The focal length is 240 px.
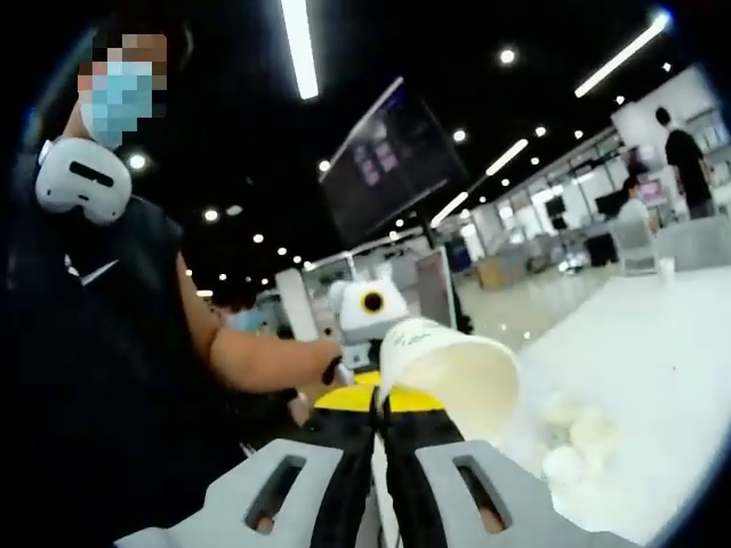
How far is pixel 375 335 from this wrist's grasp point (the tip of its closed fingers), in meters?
0.134

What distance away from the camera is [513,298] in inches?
153.98

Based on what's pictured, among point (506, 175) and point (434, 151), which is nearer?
point (434, 151)

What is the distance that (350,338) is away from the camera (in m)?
0.257

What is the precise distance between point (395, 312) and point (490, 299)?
4.796m

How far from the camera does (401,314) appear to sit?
0.267 meters

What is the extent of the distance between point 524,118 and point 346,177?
3.682m

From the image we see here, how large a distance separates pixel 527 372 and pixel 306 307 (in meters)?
5.342

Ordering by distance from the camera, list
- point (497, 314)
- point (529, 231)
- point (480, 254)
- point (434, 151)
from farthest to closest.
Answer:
point (480, 254) > point (529, 231) > point (497, 314) > point (434, 151)

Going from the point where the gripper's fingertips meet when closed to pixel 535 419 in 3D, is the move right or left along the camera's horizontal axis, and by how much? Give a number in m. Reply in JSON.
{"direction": "right", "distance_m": 0.300}

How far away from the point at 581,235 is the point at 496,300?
7.353ft

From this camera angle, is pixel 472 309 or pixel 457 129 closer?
pixel 457 129

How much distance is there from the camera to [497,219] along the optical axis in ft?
15.652

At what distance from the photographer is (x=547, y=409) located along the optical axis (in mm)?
269

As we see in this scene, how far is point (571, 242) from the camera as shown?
11.824 feet

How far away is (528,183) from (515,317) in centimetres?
315.8

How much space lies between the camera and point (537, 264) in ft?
13.856

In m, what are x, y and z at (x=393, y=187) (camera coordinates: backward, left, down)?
(-0.639, -0.045, -0.250)

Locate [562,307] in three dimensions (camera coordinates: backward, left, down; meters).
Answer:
(-2.628, -2.568, 0.412)

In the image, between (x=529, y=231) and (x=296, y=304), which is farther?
(x=296, y=304)

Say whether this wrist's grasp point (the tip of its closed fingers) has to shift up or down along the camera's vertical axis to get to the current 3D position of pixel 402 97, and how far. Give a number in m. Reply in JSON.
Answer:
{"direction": "up", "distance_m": 0.515}

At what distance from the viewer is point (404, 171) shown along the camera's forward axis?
58.9 centimetres

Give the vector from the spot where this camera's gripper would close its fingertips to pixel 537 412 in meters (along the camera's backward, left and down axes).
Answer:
(-0.230, -0.315, 0.220)

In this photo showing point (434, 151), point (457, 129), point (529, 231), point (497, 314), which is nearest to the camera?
point (434, 151)

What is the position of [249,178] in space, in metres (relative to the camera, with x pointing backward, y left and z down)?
(-2.322, 1.450, -1.131)

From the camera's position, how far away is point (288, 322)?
5490 millimetres

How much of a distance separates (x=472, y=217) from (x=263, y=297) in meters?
5.384
